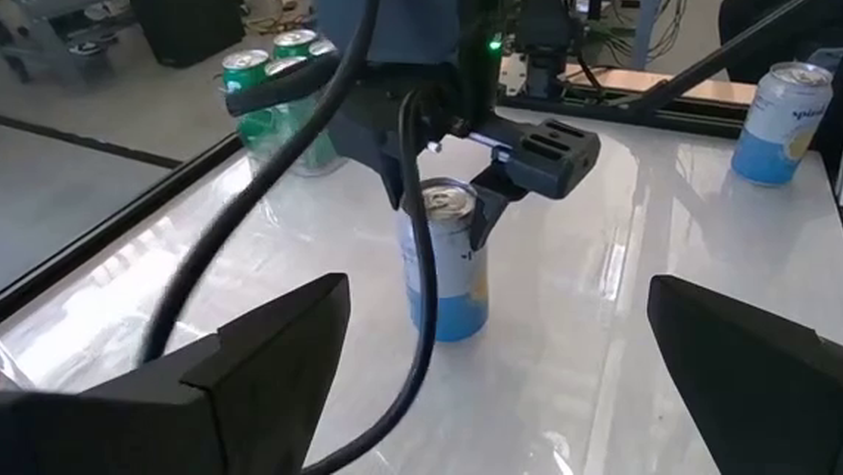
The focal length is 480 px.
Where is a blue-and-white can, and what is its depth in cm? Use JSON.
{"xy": [795, 92], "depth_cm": 47.0}
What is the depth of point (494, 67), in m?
0.254
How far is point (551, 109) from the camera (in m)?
0.698
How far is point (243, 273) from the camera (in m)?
0.475
